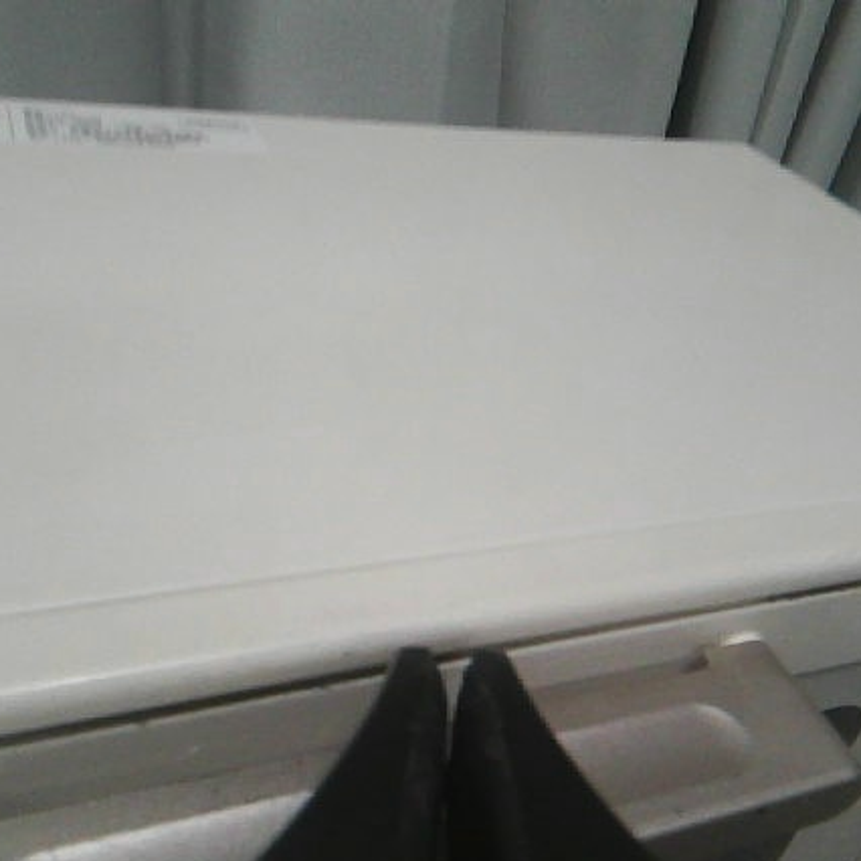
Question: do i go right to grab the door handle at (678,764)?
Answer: Yes

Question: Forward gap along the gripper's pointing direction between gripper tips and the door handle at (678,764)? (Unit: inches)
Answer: Around 0.6 in forward.

